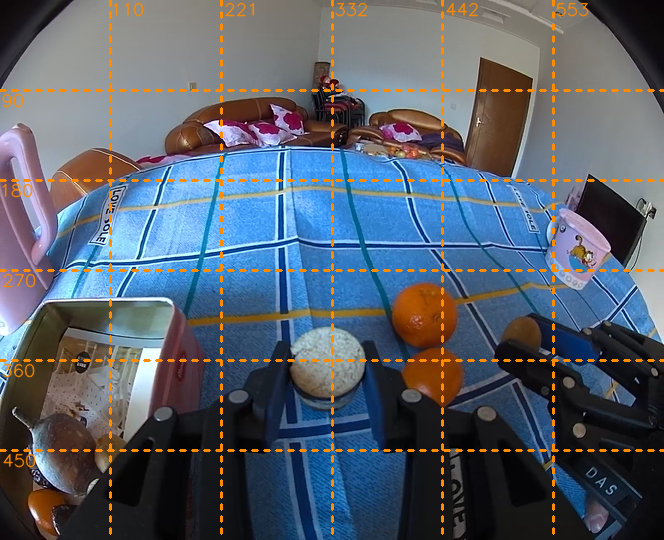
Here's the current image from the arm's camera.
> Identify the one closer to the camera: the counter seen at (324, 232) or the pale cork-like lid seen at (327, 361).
pale cork-like lid
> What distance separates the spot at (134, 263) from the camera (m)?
0.207
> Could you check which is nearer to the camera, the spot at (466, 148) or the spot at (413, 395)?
spot at (413, 395)
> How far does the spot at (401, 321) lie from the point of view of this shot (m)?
0.156
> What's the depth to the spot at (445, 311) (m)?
0.148
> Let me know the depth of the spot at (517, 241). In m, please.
0.289
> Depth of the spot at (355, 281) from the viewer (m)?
0.204
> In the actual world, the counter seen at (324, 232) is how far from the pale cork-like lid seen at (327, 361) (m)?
0.161
